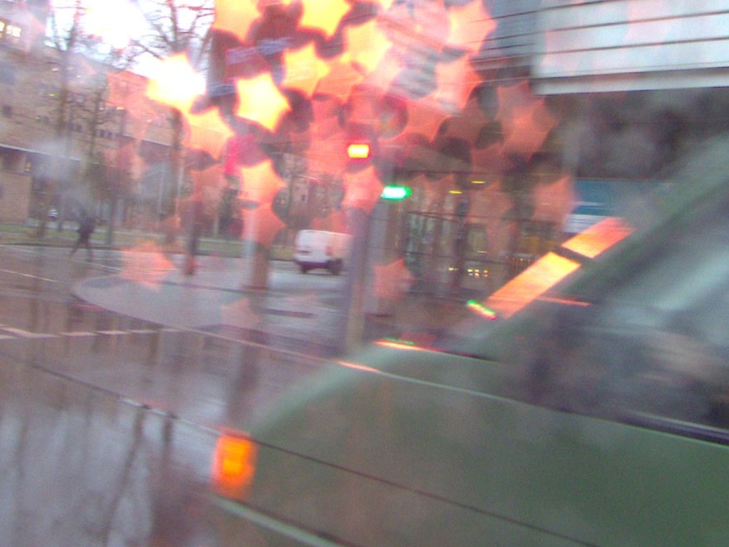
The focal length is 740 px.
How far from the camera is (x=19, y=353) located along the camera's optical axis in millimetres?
8231

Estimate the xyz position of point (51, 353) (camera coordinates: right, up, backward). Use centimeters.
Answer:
(-366, -89, -844)

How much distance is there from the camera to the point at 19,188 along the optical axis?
6264 centimetres

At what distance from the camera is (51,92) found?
47426mm

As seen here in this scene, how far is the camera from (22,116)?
62049 millimetres

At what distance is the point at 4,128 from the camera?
200 feet

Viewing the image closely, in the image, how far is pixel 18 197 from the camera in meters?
62.6

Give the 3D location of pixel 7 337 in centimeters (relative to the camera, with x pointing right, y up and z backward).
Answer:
(-455, -78, -919)

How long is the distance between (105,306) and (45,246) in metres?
15.4

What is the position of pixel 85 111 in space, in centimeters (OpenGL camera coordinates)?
(-1894, 1054, -4878)

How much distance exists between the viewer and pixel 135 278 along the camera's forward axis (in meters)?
20.0

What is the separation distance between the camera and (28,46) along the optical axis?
28.5 meters

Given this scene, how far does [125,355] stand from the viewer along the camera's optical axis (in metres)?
9.09
